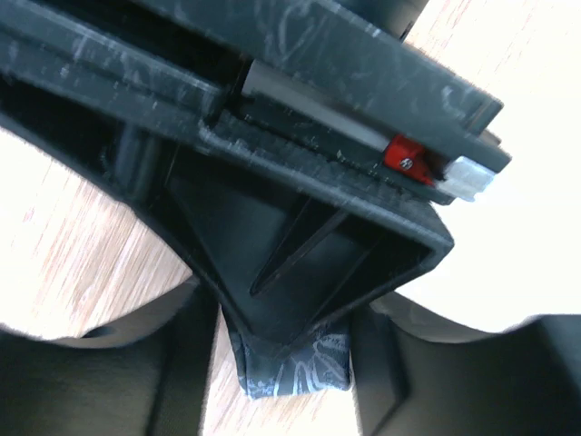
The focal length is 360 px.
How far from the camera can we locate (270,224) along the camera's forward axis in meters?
0.092

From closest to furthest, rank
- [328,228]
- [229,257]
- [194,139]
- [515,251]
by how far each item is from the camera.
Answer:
[194,139]
[328,228]
[229,257]
[515,251]

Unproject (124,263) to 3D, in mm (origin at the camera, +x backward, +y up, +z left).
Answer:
(-153, -19, 72)

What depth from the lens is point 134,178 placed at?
67mm

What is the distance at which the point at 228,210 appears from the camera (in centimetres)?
8.8

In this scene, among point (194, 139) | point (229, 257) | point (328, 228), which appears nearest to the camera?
point (194, 139)

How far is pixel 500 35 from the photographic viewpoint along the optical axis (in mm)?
140

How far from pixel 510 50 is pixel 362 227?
0.110 metres

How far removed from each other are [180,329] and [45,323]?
0.360 feet

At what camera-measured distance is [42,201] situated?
0.149 meters

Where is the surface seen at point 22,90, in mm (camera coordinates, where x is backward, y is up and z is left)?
(-58, 21, 44)

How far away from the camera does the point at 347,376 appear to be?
0.137m

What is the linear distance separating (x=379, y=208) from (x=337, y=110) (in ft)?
0.062

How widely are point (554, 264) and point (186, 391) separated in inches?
6.05

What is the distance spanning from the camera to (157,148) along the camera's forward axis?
0.213ft

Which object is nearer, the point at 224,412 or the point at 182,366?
the point at 182,366

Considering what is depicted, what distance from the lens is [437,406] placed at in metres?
0.061

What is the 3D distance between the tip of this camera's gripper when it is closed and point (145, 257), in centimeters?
5.9

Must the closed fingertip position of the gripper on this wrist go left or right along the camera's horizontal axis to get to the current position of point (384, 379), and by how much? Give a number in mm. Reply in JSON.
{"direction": "right", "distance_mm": 25}

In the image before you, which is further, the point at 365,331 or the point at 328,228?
the point at 365,331

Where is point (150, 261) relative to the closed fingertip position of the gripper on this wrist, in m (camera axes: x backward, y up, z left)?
(-0.003, 0.001, 0.057)

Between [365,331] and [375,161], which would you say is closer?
[375,161]

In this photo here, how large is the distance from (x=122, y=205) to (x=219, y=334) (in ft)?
0.227

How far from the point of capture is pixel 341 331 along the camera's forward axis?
0.131 metres

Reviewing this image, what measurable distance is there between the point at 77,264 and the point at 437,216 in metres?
0.148

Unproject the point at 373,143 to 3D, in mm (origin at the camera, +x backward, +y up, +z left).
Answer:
(-62, 13, -14)

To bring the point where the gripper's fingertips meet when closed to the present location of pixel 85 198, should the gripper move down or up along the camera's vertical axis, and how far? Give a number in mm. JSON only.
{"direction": "up", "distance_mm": 27}
